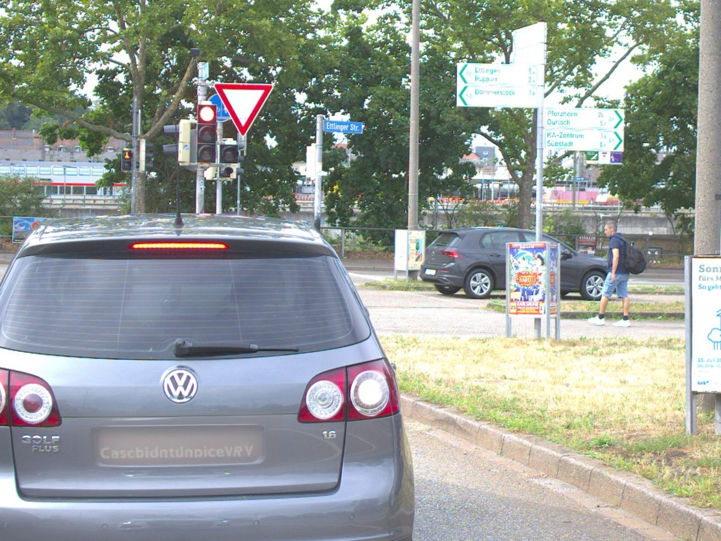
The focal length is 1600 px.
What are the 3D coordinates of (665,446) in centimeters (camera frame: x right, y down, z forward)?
(185, 106, 971)

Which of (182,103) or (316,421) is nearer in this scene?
(316,421)

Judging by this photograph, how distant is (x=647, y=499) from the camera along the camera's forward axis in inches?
328

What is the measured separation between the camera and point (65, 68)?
42525 mm

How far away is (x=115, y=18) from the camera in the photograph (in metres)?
44.7

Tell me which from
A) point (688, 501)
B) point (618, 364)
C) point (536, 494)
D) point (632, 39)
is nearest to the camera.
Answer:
point (688, 501)

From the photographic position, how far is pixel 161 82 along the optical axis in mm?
45609

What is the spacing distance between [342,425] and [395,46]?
43051 mm

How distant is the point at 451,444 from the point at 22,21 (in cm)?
3364

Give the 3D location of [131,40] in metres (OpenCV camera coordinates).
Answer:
(-6.38, -6.33, 44.49)

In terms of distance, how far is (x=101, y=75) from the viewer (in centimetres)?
4334

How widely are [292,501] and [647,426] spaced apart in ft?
19.2

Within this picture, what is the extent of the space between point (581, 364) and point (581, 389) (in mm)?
2643

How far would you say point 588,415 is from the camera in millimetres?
11545

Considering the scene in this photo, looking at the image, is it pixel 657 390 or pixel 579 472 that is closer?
pixel 579 472

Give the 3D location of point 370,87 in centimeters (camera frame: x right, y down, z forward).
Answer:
(29, -522, 4599)

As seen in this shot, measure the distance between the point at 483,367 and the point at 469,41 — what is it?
37.1 m

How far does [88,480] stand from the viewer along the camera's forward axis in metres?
5.36

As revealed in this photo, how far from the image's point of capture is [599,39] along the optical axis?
45.9 m

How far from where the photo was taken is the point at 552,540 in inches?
310

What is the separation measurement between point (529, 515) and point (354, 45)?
38.9 metres

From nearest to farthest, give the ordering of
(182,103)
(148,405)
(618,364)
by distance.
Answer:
(148,405), (618,364), (182,103)
